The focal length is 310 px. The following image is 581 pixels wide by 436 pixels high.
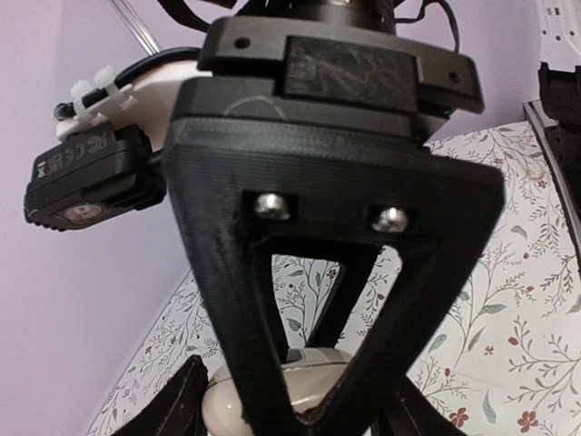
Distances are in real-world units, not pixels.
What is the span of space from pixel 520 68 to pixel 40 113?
0.934m

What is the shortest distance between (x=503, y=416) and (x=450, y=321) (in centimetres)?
11.8

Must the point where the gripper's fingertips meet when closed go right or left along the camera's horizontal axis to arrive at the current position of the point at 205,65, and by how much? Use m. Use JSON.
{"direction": "left", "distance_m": 0.017}

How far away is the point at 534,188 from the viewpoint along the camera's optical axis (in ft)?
1.056

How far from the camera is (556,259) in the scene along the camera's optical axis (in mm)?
242

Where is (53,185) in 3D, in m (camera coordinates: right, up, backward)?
(-0.079, 0.009, -0.083)

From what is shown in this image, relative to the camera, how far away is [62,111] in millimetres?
84

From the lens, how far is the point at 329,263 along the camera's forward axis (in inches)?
17.74

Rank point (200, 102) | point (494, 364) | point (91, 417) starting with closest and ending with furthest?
point (200, 102), point (494, 364), point (91, 417)

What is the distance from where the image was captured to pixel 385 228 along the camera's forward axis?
5.4 centimetres

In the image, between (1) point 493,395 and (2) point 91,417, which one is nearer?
(1) point 493,395

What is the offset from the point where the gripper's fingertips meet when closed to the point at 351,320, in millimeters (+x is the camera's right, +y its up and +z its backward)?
(77, -76, -259)

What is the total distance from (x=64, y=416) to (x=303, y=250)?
654 millimetres

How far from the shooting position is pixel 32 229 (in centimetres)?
44.8

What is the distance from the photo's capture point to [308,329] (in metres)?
0.380

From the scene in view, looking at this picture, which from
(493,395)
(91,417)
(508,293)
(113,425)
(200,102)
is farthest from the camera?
(91,417)

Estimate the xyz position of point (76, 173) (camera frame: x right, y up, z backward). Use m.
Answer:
(-0.069, 0.013, -0.084)

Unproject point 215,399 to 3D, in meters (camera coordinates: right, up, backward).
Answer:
(-0.021, -0.053, -0.076)

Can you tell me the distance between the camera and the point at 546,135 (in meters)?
0.361

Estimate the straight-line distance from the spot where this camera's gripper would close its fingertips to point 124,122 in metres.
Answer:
0.102

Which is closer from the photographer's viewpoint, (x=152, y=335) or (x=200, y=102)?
(x=200, y=102)

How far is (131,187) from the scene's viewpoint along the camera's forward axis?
9.7cm

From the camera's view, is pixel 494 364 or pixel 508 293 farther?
pixel 508 293

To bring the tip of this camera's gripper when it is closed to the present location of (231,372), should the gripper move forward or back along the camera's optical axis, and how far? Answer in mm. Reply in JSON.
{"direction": "back", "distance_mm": 34}

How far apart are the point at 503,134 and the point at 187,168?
557 millimetres

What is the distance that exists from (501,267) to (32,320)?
0.738 m

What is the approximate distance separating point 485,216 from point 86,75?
779 mm
